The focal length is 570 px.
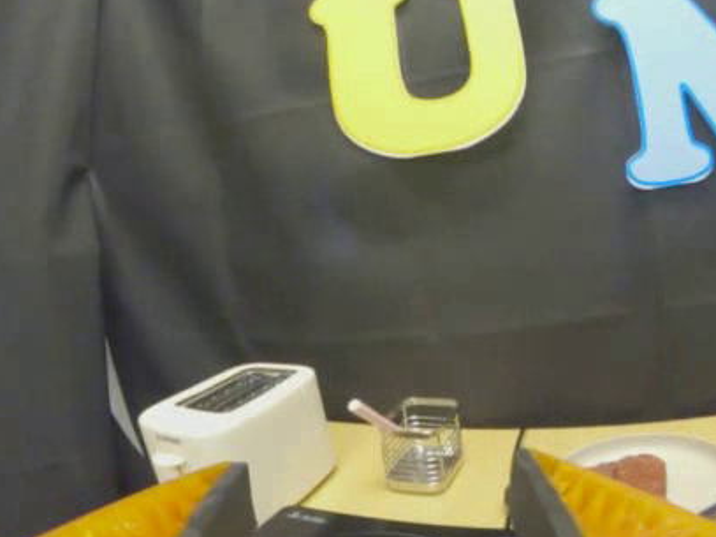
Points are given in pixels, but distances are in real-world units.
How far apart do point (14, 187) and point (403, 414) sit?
81.5 centimetres

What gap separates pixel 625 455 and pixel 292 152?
27.65 inches

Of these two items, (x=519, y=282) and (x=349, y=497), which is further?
(x=519, y=282)

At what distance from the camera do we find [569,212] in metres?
0.742

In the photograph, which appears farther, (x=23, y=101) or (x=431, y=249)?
(x=23, y=101)

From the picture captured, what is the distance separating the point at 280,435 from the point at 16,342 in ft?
1.912

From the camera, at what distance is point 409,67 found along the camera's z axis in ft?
2.615

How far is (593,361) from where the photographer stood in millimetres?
766

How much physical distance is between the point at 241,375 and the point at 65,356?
46.5 centimetres

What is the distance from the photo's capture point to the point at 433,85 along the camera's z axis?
0.788m

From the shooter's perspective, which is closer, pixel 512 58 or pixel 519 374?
pixel 512 58

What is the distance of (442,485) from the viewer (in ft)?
2.117

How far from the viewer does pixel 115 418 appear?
1051 millimetres

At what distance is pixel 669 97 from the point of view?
0.655 m

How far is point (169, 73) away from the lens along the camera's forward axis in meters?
0.974

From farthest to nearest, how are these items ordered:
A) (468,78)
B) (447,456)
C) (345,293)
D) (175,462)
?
1. (345,293)
2. (468,78)
3. (447,456)
4. (175,462)

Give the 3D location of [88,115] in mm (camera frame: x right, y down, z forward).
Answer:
(-566, -341, 1034)

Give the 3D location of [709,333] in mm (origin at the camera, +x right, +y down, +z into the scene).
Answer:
(495, 123, 687)

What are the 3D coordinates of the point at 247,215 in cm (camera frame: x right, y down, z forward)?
(-18.7, -9.8, 93.0)

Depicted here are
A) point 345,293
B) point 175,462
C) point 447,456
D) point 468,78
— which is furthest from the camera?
point 345,293

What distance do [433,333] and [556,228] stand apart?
0.845 feet

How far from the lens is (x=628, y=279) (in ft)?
2.379

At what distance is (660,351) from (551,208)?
28.9 centimetres
